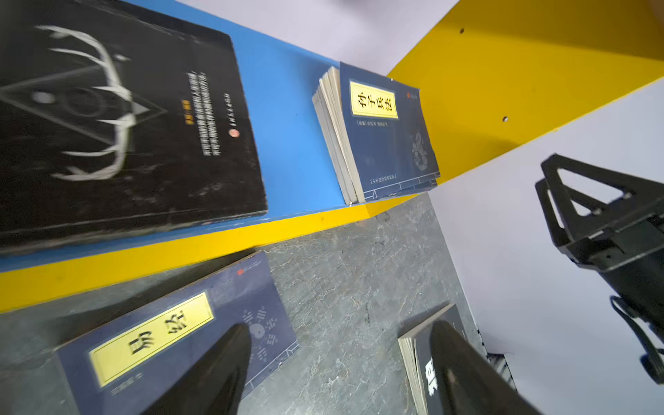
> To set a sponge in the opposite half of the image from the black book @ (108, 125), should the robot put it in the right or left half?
right
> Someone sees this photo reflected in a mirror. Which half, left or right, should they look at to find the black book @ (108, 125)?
right
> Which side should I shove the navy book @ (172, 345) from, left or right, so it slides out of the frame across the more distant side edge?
left
